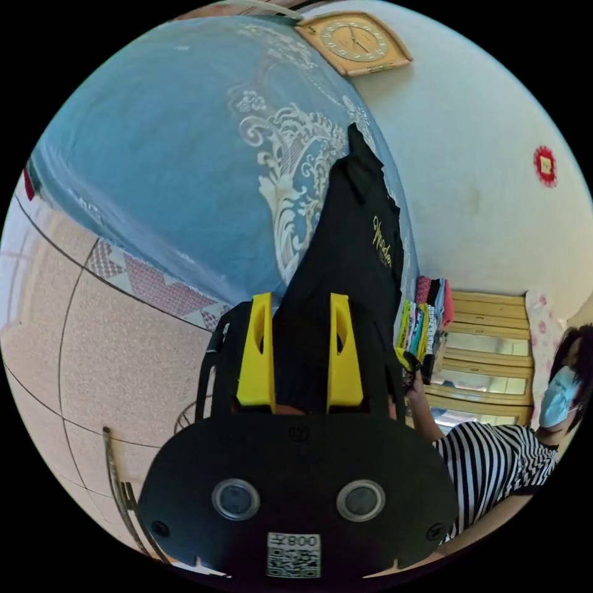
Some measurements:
Input: Can you tell if the spot at x=160, y=194 is more than 0.26 meters away from the camera? Yes or no?
Output: No.
Input: Depth of the spot at x=369, y=186 minus depth of the spot at x=236, y=161 (m)?
Output: Depth-wise, the spot at x=369, y=186 exceeds the spot at x=236, y=161 by 0.315 meters.
Input: Distance of the spot at x=441, y=343 from the lens (m)?
Output: The z-distance from the camera to the spot at x=441, y=343 is 1.235 meters.
Input: I need to know: is the spot at x=384, y=228 nearer the camera than the spot at x=409, y=261 is? Yes or no?
Output: Yes.
